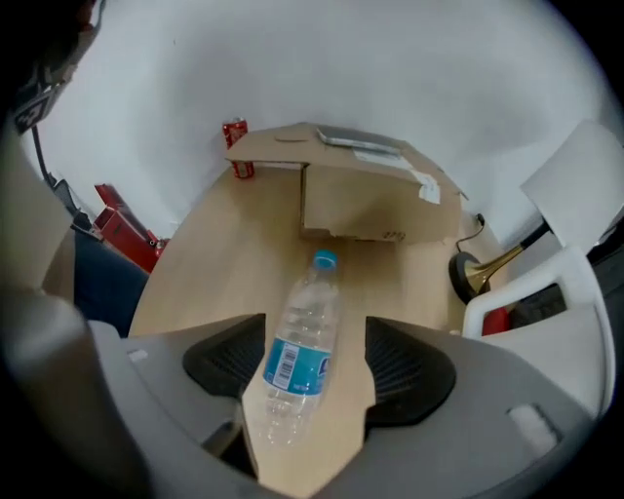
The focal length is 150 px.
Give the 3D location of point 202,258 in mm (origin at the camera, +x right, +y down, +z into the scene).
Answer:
(-193, 19, 219)

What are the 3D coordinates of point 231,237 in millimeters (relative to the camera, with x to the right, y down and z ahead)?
(-148, -19, 244)

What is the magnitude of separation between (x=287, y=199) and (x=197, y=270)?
218mm

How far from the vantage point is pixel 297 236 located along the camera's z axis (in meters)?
0.248

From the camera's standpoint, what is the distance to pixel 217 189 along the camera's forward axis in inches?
12.84

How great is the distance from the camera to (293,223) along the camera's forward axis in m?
0.264

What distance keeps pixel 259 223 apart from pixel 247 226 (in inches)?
0.96

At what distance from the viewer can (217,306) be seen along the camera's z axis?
0.179 metres

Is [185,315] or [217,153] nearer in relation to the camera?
[185,315]

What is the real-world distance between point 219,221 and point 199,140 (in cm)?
26.6

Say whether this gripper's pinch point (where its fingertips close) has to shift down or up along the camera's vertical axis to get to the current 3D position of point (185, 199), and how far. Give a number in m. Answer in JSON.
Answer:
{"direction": "up", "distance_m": 0.189}

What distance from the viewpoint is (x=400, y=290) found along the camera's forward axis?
0.650 feet

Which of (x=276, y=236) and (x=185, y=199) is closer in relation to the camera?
(x=276, y=236)

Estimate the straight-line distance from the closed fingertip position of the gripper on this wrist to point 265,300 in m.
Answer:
0.102

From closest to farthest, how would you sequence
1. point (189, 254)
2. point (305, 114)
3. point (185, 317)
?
1. point (185, 317)
2. point (189, 254)
3. point (305, 114)

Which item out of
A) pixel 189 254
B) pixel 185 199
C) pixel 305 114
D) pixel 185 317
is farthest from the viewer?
pixel 185 199

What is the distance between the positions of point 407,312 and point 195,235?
39.1 centimetres

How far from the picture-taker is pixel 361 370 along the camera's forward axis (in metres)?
0.142

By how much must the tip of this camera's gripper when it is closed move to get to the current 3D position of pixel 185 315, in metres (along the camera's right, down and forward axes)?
(-0.183, 0.047, 0.060)

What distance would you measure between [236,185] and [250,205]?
101 millimetres

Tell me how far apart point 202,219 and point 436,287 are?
18.27 inches

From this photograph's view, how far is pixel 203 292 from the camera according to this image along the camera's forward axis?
0.616ft

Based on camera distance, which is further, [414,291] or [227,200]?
[227,200]

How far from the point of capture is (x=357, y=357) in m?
0.151

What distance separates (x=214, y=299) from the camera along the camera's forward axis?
7.25 inches

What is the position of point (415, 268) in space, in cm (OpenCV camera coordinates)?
(17.2, 3.5, 21.9)

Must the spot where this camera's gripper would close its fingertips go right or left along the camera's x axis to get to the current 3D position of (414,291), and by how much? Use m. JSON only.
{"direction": "right", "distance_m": 0.163}
